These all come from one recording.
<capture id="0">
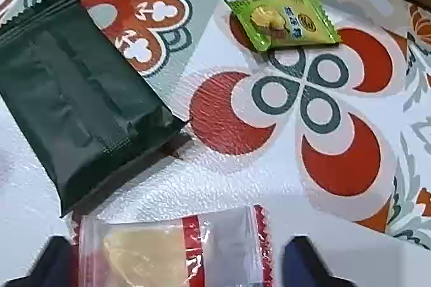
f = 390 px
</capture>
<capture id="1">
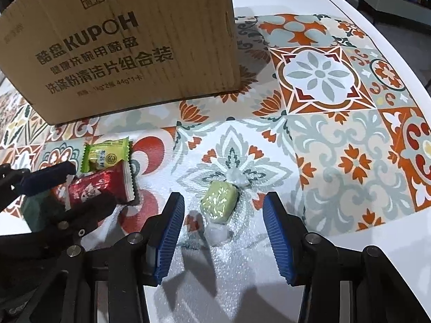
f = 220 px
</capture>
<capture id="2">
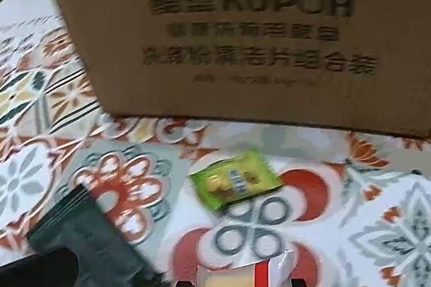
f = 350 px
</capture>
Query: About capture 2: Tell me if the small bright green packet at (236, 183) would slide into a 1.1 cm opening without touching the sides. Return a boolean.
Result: False
